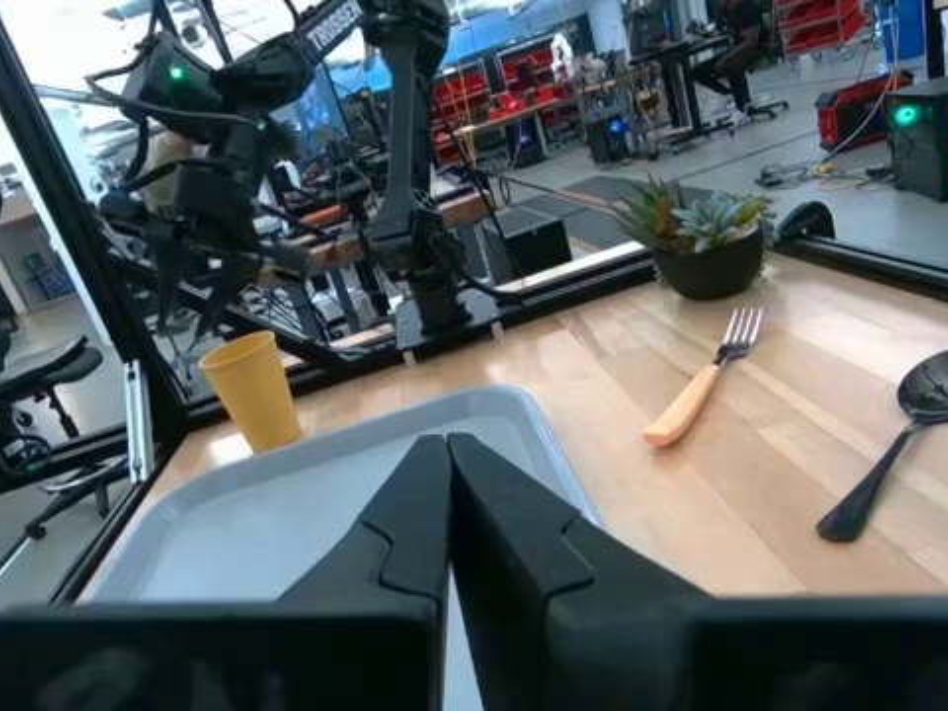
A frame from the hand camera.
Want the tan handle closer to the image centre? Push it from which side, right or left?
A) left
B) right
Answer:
B
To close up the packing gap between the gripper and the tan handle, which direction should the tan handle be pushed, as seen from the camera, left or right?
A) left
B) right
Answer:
A
